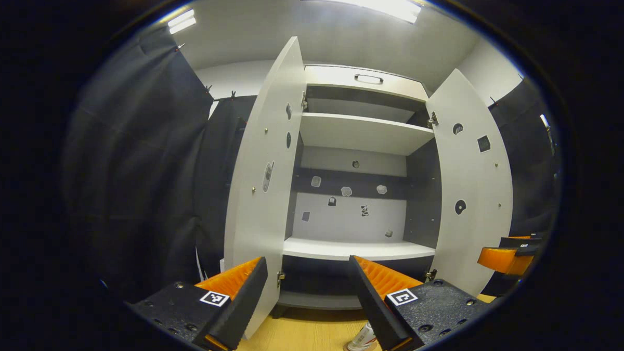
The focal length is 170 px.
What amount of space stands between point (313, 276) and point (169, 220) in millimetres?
726

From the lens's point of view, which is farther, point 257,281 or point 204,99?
point 204,99

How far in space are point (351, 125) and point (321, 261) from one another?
23.22 inches

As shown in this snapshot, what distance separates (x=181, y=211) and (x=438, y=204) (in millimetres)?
1114

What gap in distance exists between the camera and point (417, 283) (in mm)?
74

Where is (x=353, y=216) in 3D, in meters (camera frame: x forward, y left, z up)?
(0.662, -0.176, -0.195)

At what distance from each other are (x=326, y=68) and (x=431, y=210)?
720mm

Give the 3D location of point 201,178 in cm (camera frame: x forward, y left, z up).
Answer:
(81.4, 64.1, -1.7)

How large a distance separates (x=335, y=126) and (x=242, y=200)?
462 mm

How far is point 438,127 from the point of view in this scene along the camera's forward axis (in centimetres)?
41.6

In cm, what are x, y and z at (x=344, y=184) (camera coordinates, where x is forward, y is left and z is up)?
(69.1, -13.7, -4.2)

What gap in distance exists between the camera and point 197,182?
31.26 inches

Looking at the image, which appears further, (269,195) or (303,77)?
(303,77)

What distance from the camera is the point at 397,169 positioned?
2.293ft

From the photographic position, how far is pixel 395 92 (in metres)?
0.487

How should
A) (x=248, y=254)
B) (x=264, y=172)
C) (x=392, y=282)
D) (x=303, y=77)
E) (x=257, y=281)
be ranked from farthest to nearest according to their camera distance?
(x=303, y=77) → (x=264, y=172) → (x=248, y=254) → (x=257, y=281) → (x=392, y=282)

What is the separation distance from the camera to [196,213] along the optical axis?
755mm

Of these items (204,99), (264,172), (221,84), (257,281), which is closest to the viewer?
(257,281)

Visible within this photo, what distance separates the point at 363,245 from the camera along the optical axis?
531 mm

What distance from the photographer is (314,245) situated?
19.57 inches

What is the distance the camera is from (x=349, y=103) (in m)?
0.611

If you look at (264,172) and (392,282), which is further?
(264,172)

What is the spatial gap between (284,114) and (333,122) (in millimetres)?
256
